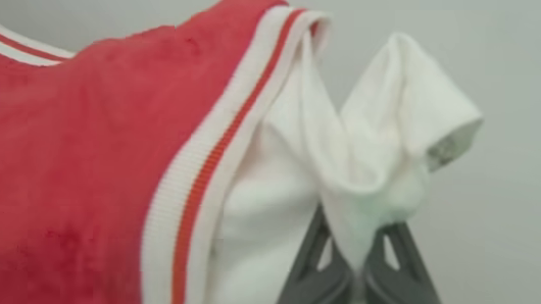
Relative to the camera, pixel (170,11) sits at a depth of 33.8 centimeters.
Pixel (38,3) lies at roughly 36.7 centimeters from the camera.
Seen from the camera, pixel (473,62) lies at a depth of 28.4 centimeters.
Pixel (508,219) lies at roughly 31.0 centimeters from the camera.
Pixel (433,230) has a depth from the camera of 33.0 centimeters.
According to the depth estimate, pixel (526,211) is 30.5 centimeters from the camera.
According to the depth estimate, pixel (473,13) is 27.6 centimeters from the camera.
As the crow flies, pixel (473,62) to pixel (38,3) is 29.0 centimeters.
